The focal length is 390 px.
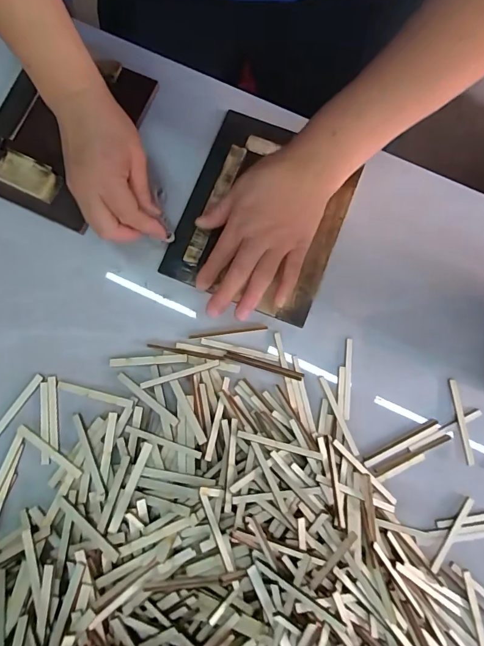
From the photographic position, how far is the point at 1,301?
0.405 m

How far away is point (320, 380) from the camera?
38.9 cm

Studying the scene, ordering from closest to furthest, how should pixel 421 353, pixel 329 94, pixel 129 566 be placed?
1. pixel 129 566
2. pixel 421 353
3. pixel 329 94

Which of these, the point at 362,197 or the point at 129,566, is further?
the point at 362,197

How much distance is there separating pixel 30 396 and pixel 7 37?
31.5 centimetres

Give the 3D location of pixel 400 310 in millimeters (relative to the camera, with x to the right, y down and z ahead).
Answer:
(161, -13, 402)

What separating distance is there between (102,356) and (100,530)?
0.514 feet

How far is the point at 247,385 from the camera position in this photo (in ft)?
1.281

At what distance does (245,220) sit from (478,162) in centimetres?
99.3

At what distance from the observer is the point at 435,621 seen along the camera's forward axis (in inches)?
13.95

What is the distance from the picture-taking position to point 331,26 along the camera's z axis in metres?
0.479

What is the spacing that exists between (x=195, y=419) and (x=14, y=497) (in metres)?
0.189

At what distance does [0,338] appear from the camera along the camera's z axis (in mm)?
397

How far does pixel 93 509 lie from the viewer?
368 mm

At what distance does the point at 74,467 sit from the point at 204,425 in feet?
0.427

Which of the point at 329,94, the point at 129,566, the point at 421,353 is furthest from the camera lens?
the point at 329,94

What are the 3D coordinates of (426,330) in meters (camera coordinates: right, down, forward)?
(0.186, 0.008, 0.400)

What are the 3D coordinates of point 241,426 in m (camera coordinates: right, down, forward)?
(0.000, 0.098, 0.375)

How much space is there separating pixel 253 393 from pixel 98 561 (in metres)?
0.202

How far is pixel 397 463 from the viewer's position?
0.381 m

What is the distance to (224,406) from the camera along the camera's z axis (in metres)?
0.378

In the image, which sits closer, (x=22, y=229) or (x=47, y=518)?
(x=47, y=518)

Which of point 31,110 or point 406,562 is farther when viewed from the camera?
point 31,110
